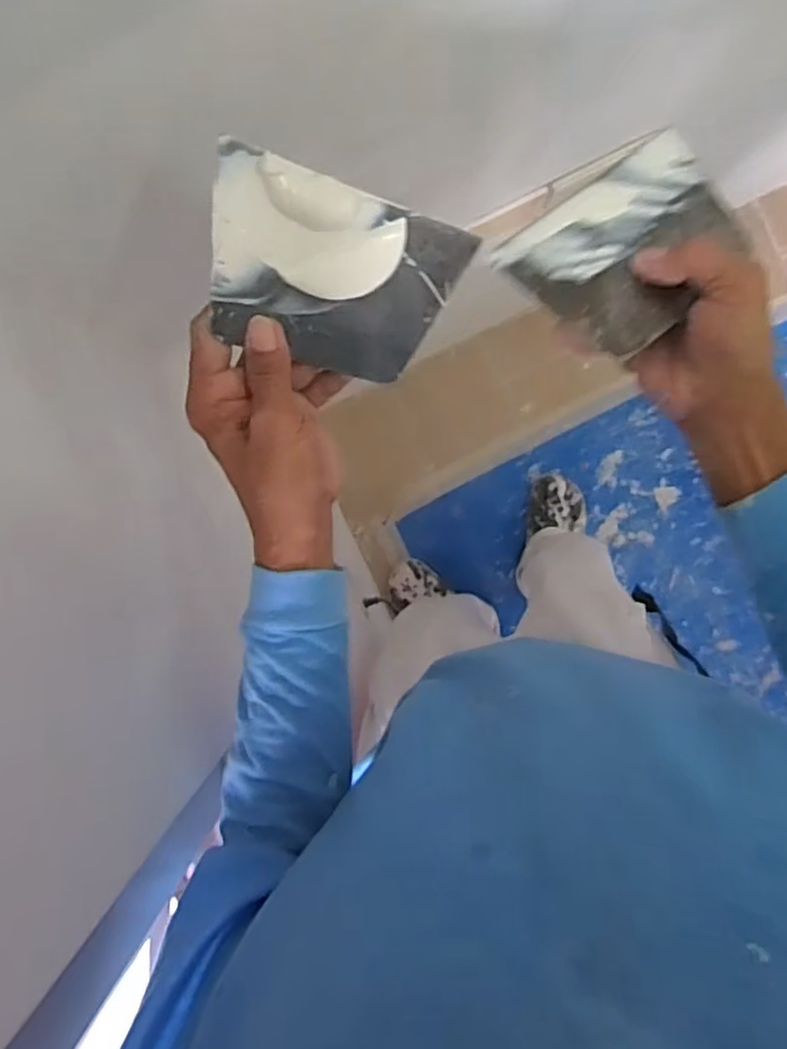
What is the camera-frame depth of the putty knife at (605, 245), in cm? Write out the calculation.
Edges: (515, 281), (690, 147)
Real span parallel to the image plane ≈ 12.6 cm
Span in the image = √((690 - 515)² + (281 - 147)²) = 220 px
Focal length ≈ 700 px
Depth = focal length · real span / span in the image = 700 · 12.6 / 220 = 40.1 cm
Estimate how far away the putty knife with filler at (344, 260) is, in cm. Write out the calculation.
Edges: (218, 144), (480, 249)
Real span parallel to the image plane ≈ 15.3 cm
Span in the image = √((480 - 218)² + (249 - 144)²) = 282 px
Depth = focal length · real span / span in the image = 700 · 15.3 / 282 = 38.0 cm
